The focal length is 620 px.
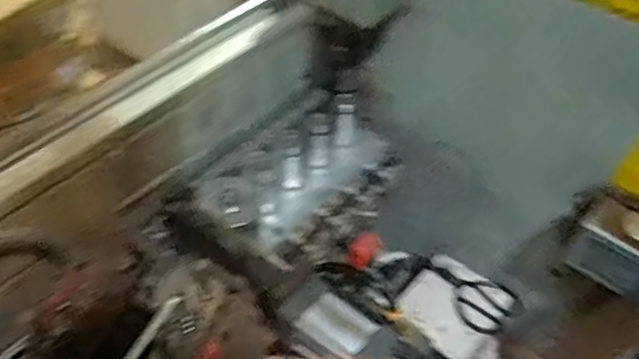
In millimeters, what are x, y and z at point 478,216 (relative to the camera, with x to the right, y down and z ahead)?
(270, 67, 1078)

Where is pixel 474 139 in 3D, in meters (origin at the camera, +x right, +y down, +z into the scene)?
(0.244, -0.060, 1.008)

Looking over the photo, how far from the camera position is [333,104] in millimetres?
1049

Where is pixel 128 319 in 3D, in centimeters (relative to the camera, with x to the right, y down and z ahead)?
(-22.7, 16.6, 71.1)

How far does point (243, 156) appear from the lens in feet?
3.140

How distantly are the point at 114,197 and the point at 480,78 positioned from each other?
0.553m

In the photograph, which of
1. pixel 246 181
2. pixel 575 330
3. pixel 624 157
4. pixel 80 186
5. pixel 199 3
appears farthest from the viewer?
pixel 199 3

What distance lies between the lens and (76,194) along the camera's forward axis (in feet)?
2.337

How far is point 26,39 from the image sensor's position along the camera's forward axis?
141.8 centimetres

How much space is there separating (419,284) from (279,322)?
403 mm

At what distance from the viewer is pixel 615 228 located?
0.820 metres

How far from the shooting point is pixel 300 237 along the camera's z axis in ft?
3.158

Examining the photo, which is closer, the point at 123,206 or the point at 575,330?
the point at 123,206

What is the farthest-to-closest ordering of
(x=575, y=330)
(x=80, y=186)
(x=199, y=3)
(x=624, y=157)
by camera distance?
1. (x=199, y=3)
2. (x=575, y=330)
3. (x=624, y=157)
4. (x=80, y=186)

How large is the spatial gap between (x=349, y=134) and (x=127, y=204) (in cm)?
42.4

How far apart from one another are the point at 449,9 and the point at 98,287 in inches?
24.47

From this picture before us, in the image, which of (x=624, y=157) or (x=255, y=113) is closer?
(x=624, y=157)

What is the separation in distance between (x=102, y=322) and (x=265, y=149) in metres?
0.409

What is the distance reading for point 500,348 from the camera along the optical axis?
1146 mm

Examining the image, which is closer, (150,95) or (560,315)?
(150,95)

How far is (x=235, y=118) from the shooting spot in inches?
36.48

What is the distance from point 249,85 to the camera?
3.031 feet

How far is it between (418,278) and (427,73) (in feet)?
1.179
